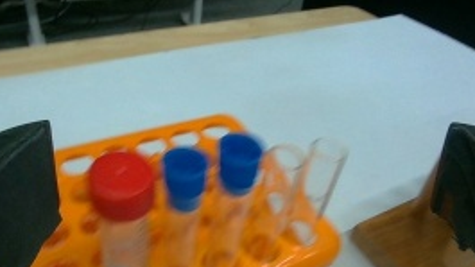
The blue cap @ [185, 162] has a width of 1.3 cm.
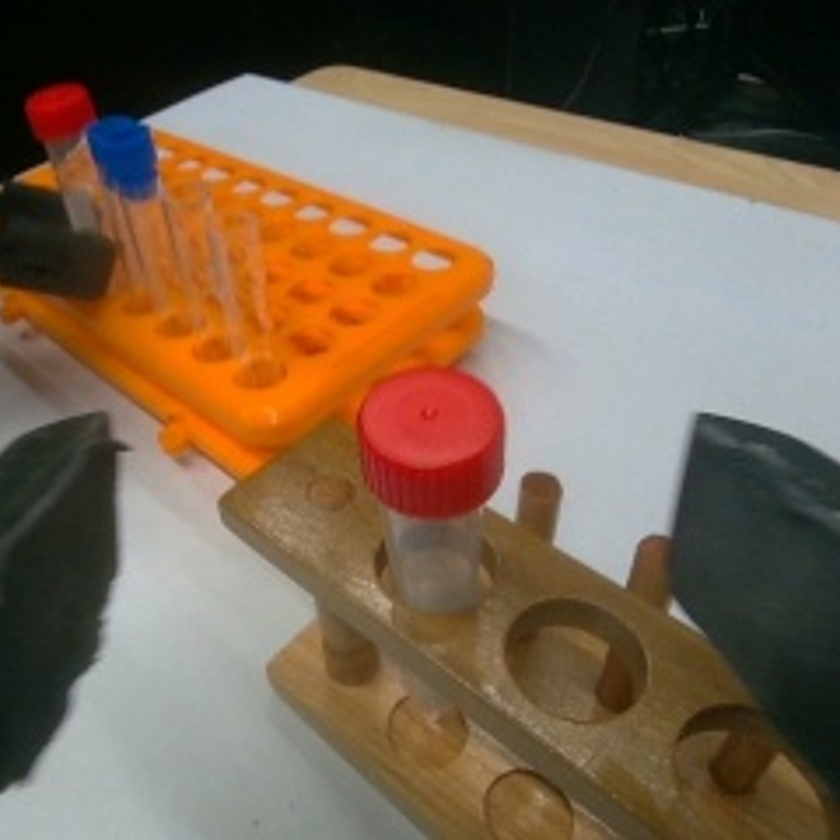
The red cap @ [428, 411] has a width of 1.9 cm.
